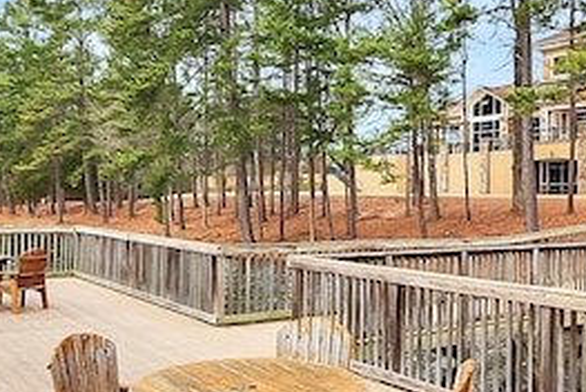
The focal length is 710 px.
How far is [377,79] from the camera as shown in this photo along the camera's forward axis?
16925 mm

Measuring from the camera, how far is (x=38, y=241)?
12.6 metres

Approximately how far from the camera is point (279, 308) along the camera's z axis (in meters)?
8.26

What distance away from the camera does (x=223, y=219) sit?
31287 millimetres

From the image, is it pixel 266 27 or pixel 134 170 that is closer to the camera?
pixel 266 27

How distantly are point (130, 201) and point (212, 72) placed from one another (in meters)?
16.1

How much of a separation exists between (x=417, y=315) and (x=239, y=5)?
15784 mm

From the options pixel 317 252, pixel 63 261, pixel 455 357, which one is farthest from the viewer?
pixel 63 261

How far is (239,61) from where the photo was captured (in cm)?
1894

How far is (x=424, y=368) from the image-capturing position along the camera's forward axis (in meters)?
5.21

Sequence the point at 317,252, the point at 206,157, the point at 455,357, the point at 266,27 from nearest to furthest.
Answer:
the point at 455,357 → the point at 317,252 → the point at 266,27 → the point at 206,157

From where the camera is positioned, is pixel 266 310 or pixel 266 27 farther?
pixel 266 27

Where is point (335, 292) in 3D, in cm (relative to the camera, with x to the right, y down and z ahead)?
(36, 80, 599)

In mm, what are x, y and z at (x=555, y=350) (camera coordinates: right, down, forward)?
(1527, 895, 4103)

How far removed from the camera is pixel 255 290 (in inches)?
322

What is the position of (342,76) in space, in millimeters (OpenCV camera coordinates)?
(1201, -2905, 17091)

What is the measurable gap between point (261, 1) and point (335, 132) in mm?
3937

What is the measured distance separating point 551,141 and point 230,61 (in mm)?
16646

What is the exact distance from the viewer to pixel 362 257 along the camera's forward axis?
7.12 metres

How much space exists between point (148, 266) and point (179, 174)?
48.7ft

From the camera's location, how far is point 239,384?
129 inches

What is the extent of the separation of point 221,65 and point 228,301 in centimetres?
1205

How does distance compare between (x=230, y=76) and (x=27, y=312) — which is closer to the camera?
(x=27, y=312)
